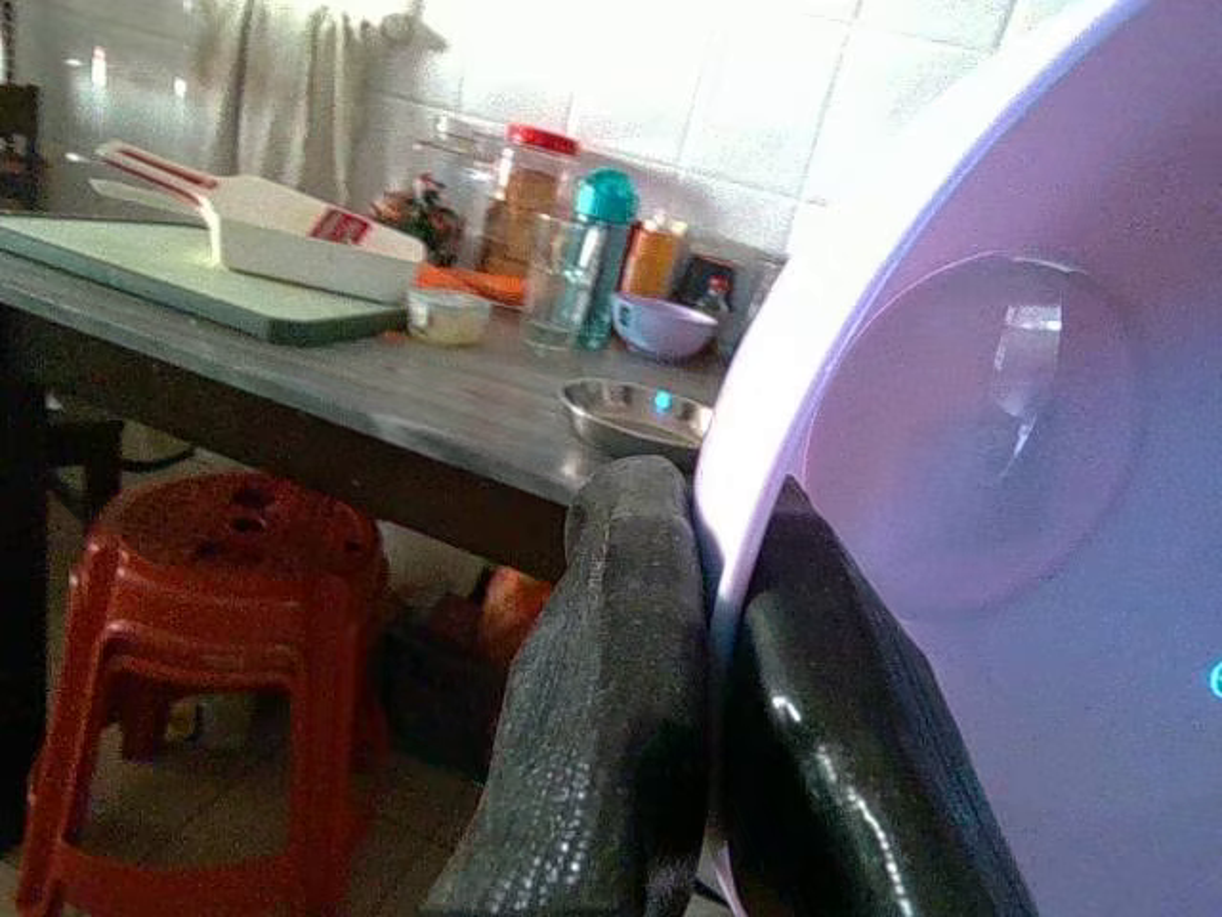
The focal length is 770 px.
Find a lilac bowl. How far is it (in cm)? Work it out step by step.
Pixel: (663, 329)
Edge pixels: (613, 319), (710, 339)
Apparent size = sqrt((710 - 613)^2 + (339 - 319)^2) = 99 px
Real size ≈ 12.8 cm
Depth = focal length * real size / apparent size = 770 * 12.8 / 99 = 99.6 cm
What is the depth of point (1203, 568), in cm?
14.2
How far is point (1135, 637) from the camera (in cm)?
14.4
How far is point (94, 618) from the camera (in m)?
0.79
